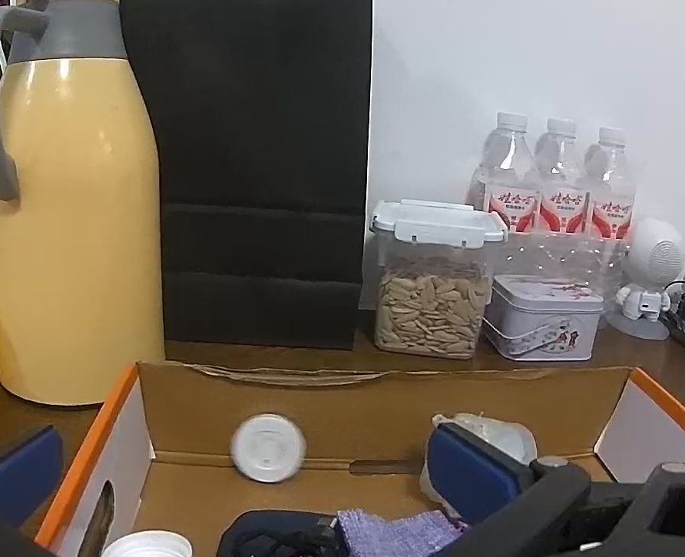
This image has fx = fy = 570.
- The point at 581,81 further away than the point at 94,81?
- Yes.
- Which lies at the greater depth: the point at 669,485 or the point at 153,492?
- The point at 153,492.
- Tell me the distance from the camera to the point at 550,54. Measure in cm.
- 57.7 cm.
- Estimate depth: the point at 396,42. Measure in cm.
- 56.4 cm.
